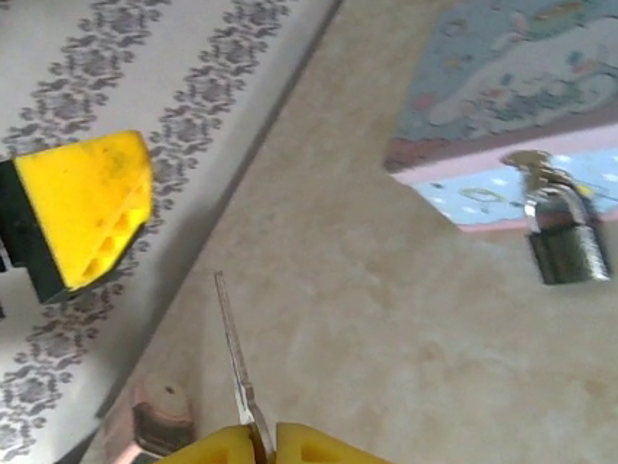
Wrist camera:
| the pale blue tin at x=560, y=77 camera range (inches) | 10.3 |
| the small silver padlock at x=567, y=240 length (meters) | 0.067 |
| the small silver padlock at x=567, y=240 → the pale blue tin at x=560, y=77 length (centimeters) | 7.7 |
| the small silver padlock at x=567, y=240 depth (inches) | 10.8 |
